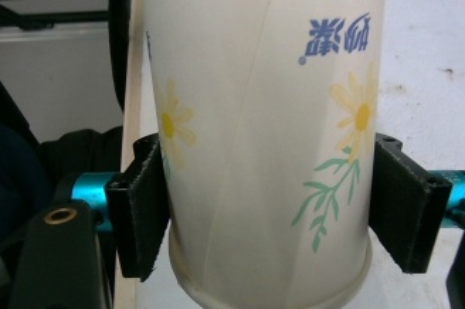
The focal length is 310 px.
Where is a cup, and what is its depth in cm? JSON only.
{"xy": [265, 142], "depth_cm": 6.9}
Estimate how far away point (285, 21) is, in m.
0.061
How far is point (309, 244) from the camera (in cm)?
7.8
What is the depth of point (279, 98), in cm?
6.6
